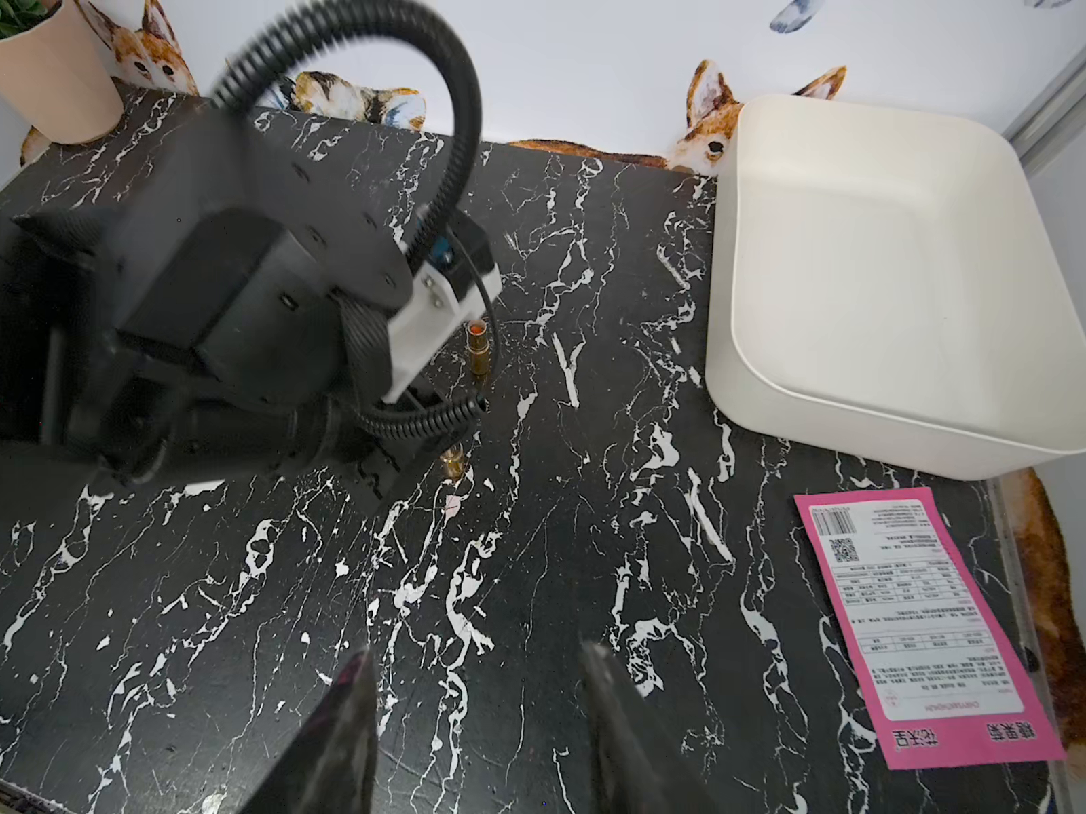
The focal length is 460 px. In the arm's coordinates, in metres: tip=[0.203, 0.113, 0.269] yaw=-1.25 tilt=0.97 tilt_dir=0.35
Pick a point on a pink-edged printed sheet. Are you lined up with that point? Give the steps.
Pink-edged printed sheet: pixel (952, 702)
Spot straight below the gripper: (501, 677)
Error right in the image: about 0.310 m
Error up in the image: about -0.012 m
Image right, in the arm's axes = (cos(yaw), sin(yaw)) = (cos(-1.25), sin(-1.25)) = (0.315, -0.949)
Image up, in the arm's axes = (-sin(yaw), cos(yaw)) = (0.949, 0.315)
Move = error right * image right + error up * image up = 0.310 * (0.315, -0.949) + (-0.012) * (0.949, 0.315) = (0.086, -0.298) m
Target = tip + move = (0.203, 0.113) + (0.086, -0.298) = (0.289, -0.185) m
Distance to move = sqrt(0.086^2 + (-0.298)^2) = 0.310 m
Lined up (within 0.02 m)? 0.310 >= 0.02, so no
